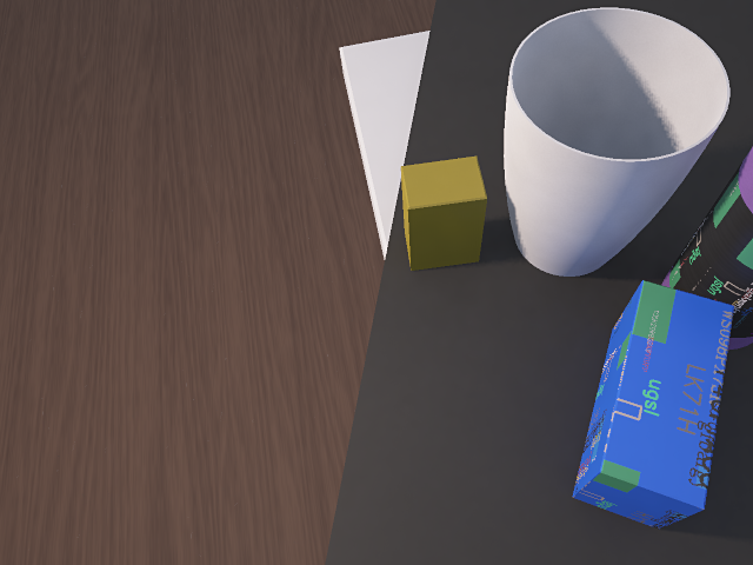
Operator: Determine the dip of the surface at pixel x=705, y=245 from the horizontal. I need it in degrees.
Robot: approximately 90 degrees
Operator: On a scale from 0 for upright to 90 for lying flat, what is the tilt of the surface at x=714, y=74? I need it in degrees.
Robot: approximately 1 degree
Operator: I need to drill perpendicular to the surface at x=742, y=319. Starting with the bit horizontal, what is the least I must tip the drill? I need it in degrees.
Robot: approximately 0 degrees
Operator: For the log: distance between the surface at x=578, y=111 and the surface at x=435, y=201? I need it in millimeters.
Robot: approximately 94 mm
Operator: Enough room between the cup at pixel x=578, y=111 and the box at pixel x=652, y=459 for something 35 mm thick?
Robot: no
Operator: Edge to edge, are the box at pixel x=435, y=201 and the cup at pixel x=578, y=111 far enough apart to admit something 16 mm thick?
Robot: no
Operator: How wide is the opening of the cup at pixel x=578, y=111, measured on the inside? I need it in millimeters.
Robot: approximately 84 mm
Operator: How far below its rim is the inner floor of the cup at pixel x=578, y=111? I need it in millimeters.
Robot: approximately 112 mm
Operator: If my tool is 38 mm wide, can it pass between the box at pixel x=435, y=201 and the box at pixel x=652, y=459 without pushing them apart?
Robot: yes
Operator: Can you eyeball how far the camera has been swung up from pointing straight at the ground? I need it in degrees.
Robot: approximately 29 degrees
